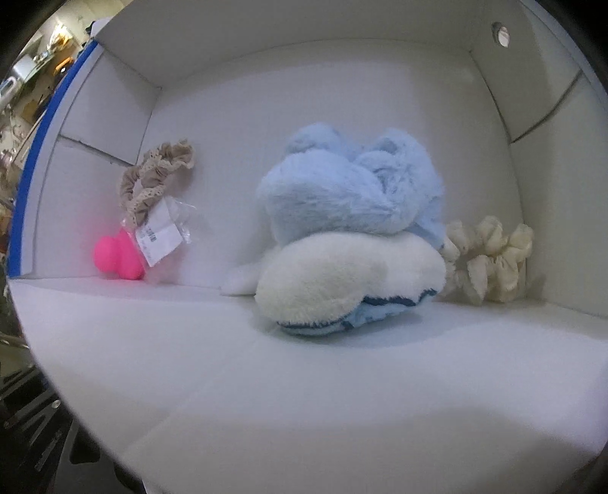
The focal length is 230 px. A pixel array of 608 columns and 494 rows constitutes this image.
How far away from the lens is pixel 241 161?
0.465ft

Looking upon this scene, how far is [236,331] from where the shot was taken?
0.226ft

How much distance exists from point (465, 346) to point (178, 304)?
0.366 feet

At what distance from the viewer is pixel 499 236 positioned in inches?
3.37

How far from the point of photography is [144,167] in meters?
0.127

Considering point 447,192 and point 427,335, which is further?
point 447,192

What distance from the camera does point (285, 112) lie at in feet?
0.447

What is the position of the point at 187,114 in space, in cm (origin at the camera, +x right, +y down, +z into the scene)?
(-10.3, -13.3, 16.0)

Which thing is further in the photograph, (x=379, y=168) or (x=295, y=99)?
(x=295, y=99)

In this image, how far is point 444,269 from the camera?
7.0cm

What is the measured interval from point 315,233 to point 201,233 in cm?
10.6

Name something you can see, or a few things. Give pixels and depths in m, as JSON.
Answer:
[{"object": "white plush", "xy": [350, 277], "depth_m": 0.057}, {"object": "cream scrunchie", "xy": [490, 258], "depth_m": 0.090}]

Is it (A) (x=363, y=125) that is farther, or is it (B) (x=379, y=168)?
(A) (x=363, y=125)

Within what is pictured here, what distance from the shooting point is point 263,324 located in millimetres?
77

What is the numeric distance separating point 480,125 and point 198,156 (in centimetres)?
20.7

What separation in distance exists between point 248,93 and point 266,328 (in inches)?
6.80

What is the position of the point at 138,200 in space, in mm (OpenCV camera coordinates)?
(-113, -44, 129)

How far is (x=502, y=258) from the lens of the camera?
3.30 inches
